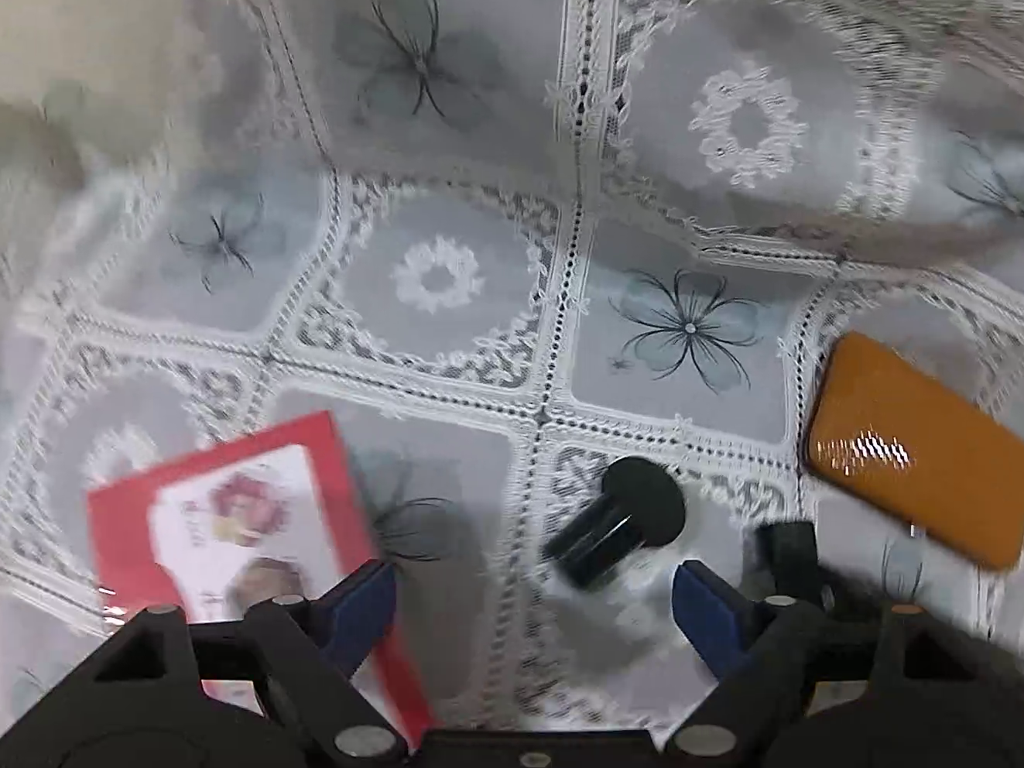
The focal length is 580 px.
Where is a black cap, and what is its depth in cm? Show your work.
Pixel: (622, 519)
Edges: (565, 578), (669, 475)
Size in pixels = √((669 - 565)² + (578 - 475)²) = 146 px
Actual size ≈ 5.5 cm
Distance from the camera = focal length · actual size / size in pixels = 580 · 5.5 / 146 = 21.8 cm
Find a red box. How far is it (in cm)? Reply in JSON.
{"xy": [247, 519], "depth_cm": 15.8}
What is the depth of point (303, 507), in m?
0.163
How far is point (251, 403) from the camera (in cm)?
23.2
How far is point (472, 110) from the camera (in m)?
0.195
